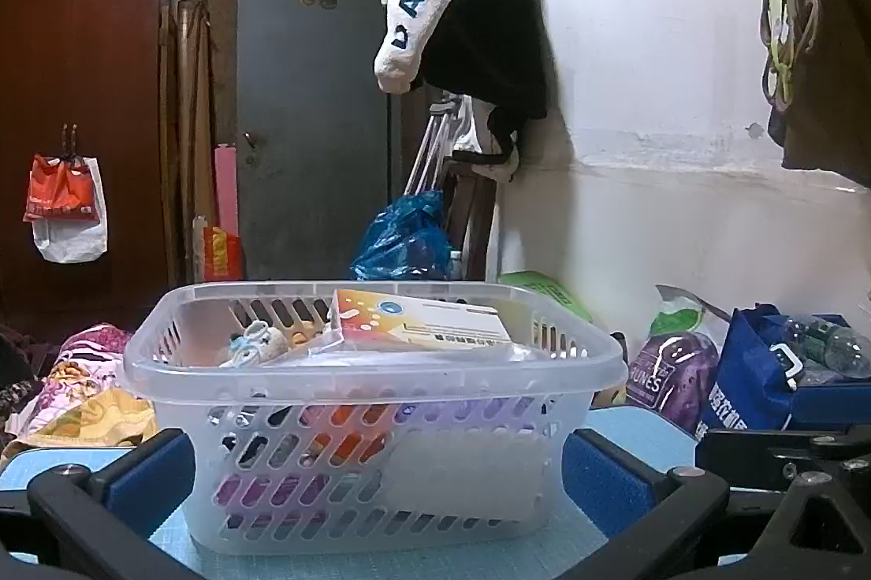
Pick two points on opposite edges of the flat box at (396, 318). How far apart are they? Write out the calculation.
Physical size ≈ 12.3 cm
Opposite edges: (336, 313), (505, 329)
Apparent size = √((505 − 336)² + (329 − 313)²) = 170 px
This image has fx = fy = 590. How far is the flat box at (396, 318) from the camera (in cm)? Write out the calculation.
Distance = focal length × physical size ÷ apparent size = 590 × 12.3 ÷ 170 = 42.7 cm
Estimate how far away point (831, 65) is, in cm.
45.4
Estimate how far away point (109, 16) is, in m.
2.101
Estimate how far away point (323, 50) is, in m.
2.693
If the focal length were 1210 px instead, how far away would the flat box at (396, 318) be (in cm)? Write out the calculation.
Distance = focal length × physical size ÷ apparent size = 1210 × 12.3 ÷ 170 = 87.5 cm
